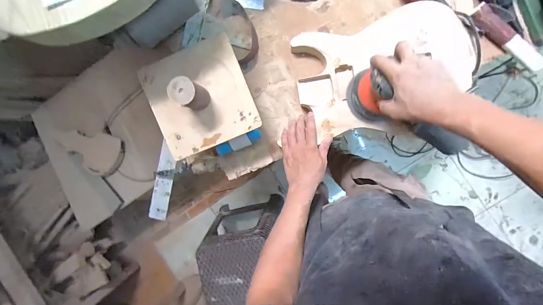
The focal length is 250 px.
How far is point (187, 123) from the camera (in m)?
0.418
